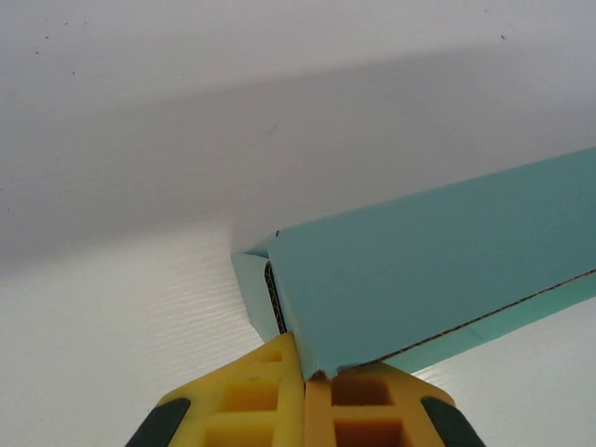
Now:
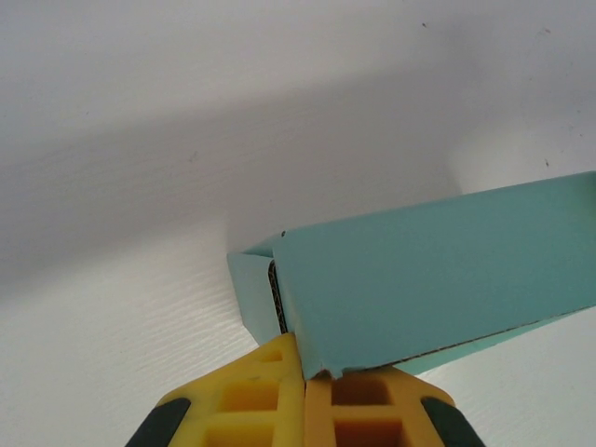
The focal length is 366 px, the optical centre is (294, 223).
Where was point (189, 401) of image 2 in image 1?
on the gripper
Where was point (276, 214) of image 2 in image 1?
[344, 191]
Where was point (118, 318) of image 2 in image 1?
[185, 266]
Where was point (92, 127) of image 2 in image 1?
[187, 80]
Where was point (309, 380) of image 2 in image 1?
on the gripper
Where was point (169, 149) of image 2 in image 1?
[254, 113]
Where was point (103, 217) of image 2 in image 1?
[185, 167]
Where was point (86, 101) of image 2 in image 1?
[184, 55]
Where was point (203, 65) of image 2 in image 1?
[296, 38]
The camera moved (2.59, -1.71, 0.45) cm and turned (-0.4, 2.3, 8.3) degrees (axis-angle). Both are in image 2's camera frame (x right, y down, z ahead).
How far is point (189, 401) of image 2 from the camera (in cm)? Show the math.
In image 1: it moves with the camera, so can't triangulate
Depth: about 6.2 cm
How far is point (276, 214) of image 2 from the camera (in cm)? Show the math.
In image 1: (344, 191)
Lens distortion: small
Corrected for the turn = (344, 191) rotated by (0.4, -2.3, -8.3) degrees = (324, 183)
Disparity in x = 324 - 276 = 48 px
Pixels from centre = 324 - 294 = 30 px
Depth = (focal length * move right - pixels from centre * move ahead) / disparity = (366 * 2.59 - 30 * 0.45) / 48 = (947.94 - 13.5) / 48 = 934.44 / 48 = 19.5 cm
